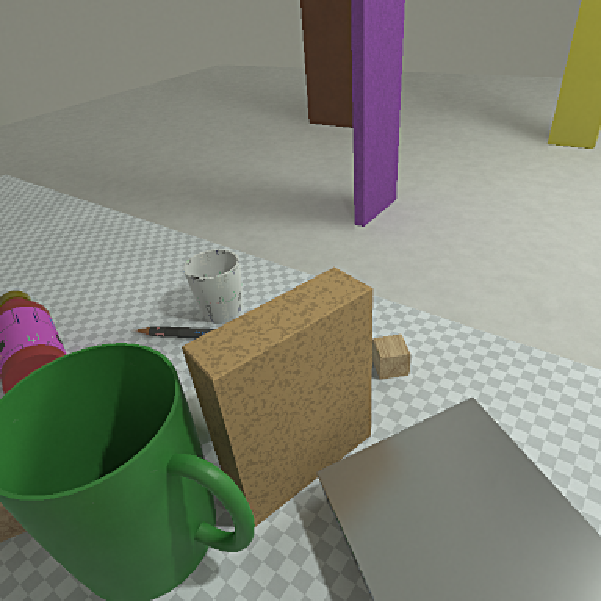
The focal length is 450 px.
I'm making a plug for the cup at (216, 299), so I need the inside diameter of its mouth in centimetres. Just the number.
4.8

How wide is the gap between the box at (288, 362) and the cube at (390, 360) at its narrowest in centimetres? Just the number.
4.4

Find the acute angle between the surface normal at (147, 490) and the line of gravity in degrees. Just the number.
89

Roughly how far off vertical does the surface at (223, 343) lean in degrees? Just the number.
90

